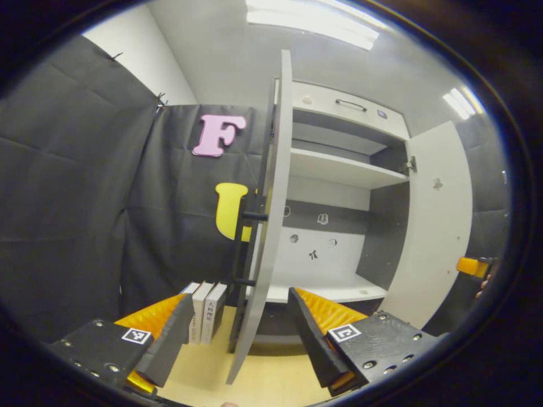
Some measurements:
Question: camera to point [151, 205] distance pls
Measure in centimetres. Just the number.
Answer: 57

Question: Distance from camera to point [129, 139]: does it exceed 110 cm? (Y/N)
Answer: N

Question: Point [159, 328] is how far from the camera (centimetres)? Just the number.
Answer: 6

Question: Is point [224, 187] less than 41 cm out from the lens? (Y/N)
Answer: N

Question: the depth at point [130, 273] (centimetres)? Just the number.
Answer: 54

